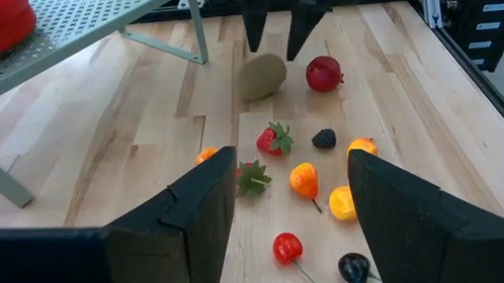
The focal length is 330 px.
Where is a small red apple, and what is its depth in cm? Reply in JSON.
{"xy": [324, 74], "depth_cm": 42.3}
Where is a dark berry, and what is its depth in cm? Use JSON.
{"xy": [324, 137], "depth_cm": 36.5}
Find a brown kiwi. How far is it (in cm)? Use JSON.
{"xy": [262, 76], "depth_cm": 45.2}
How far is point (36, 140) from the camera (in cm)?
42.0
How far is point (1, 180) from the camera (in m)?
0.316
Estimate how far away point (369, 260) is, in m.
0.277
